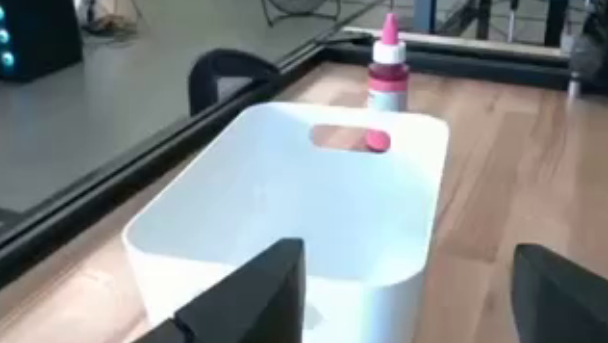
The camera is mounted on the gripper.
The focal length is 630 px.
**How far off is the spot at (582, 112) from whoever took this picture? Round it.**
2 ft

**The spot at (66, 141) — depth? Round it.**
9 ft

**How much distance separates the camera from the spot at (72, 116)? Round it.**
10 ft

